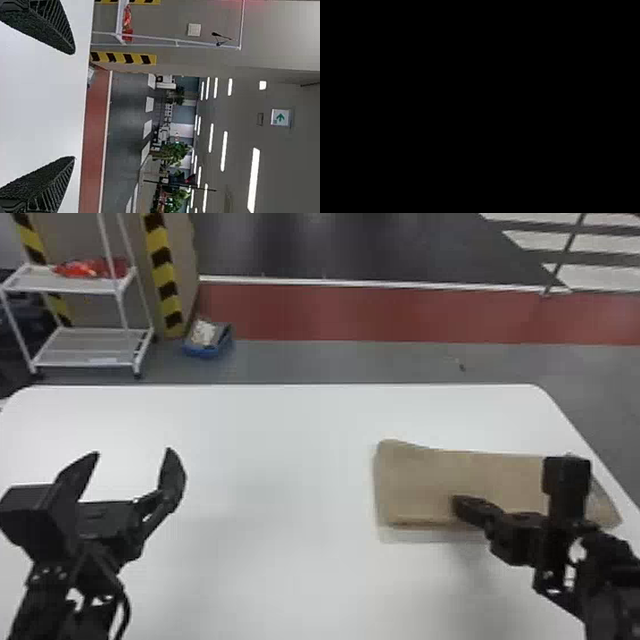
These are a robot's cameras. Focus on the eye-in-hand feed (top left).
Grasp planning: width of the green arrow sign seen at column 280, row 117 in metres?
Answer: 0.26 metres
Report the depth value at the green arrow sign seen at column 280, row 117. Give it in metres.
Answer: 2.75 metres
